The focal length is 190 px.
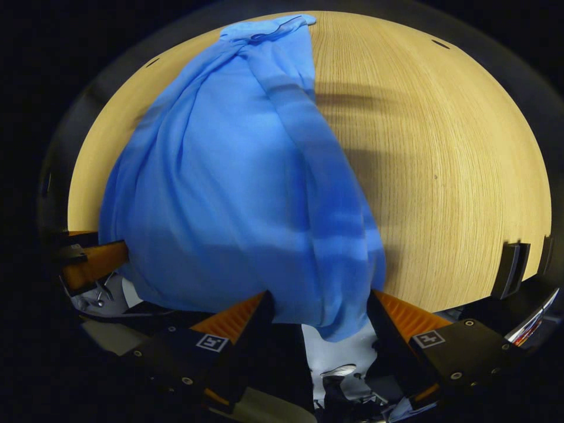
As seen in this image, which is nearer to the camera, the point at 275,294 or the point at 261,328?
the point at 261,328

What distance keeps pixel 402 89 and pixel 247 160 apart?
0.182 m

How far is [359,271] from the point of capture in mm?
114

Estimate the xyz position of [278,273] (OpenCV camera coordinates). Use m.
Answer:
(-0.004, 0.052, 0.133)

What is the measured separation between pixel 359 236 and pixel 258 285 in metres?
0.089

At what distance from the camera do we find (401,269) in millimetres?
119

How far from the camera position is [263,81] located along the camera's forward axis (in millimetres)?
145

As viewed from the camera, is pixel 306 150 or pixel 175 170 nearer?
pixel 306 150

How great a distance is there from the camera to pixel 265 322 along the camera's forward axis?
12.0 centimetres

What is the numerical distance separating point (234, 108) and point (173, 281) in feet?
0.650

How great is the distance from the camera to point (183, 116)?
157 millimetres

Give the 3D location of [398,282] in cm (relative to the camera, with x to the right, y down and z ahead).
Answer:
(9.0, 6.6, 11.9)

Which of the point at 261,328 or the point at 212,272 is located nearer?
the point at 261,328

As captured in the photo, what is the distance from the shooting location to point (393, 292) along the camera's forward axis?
0.392 feet

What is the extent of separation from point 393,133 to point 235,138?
0.445 feet

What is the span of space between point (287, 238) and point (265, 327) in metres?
0.081

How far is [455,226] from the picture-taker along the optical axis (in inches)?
4.36

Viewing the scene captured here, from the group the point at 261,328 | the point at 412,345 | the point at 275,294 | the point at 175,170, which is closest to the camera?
the point at 412,345

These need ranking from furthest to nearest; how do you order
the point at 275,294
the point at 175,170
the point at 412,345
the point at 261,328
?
the point at 175,170 → the point at 275,294 → the point at 261,328 → the point at 412,345

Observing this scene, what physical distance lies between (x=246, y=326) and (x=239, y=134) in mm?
161

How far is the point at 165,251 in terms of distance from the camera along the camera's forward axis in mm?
156

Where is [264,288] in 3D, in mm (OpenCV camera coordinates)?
(-16, 69, 138)

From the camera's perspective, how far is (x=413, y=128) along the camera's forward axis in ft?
0.407
